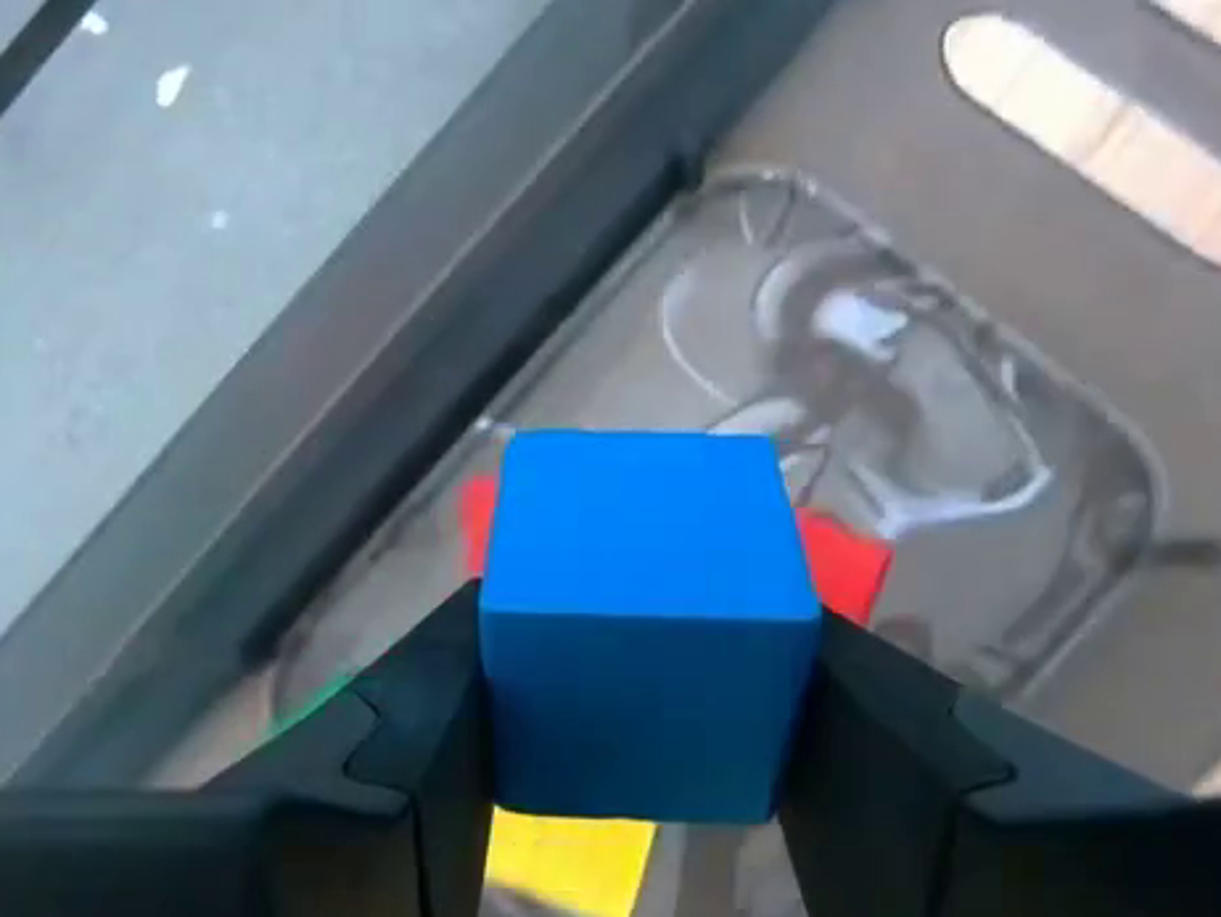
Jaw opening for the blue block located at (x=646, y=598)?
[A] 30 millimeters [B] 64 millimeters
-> [A]
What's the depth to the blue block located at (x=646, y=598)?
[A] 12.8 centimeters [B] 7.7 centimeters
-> [B]
